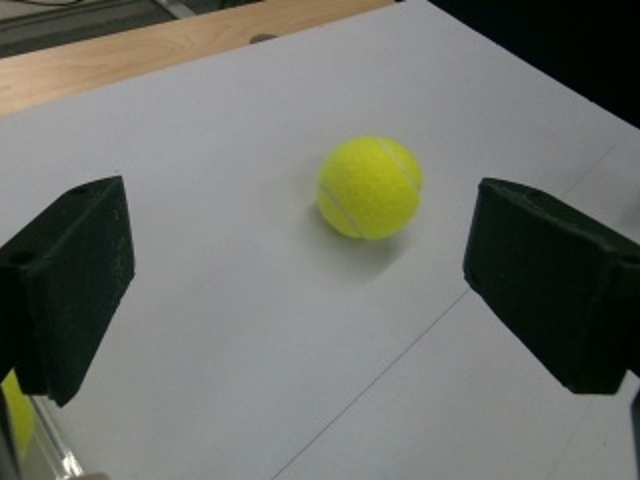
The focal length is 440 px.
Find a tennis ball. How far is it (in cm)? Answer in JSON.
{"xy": [371, 175], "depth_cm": 25.4}
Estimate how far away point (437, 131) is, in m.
0.396
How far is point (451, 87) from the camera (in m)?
0.452
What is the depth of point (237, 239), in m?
0.278
